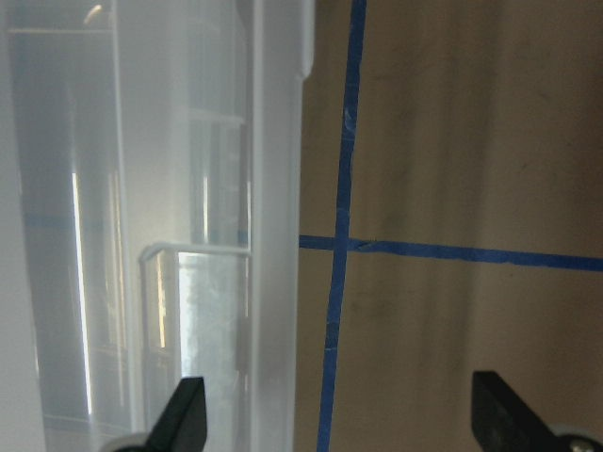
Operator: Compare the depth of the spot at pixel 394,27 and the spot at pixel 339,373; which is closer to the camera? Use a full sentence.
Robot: When the spot at pixel 394,27 and the spot at pixel 339,373 are compared by distance to the camera, the closer is the spot at pixel 394,27.
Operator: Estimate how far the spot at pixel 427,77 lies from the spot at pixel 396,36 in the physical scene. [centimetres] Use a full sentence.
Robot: The spot at pixel 427,77 lies at a distance from the spot at pixel 396,36 of about 3.5cm.
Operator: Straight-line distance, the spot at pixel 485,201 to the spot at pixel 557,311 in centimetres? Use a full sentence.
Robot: The spot at pixel 485,201 and the spot at pixel 557,311 are 10.0cm apart.
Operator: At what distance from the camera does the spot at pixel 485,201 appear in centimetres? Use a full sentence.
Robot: The spot at pixel 485,201 has a depth from the camera of 31.2cm.
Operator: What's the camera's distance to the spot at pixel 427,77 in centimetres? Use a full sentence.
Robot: The spot at pixel 427,77 appears at a camera distance of 30.0cm.
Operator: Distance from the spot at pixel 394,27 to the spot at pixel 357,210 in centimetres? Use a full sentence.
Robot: Measured point to point, the spot at pixel 357,210 and the spot at pixel 394,27 are 12.7cm apart.
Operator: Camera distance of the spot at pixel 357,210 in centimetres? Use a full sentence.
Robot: The spot at pixel 357,210 lies at roughly 32.0cm from the camera.
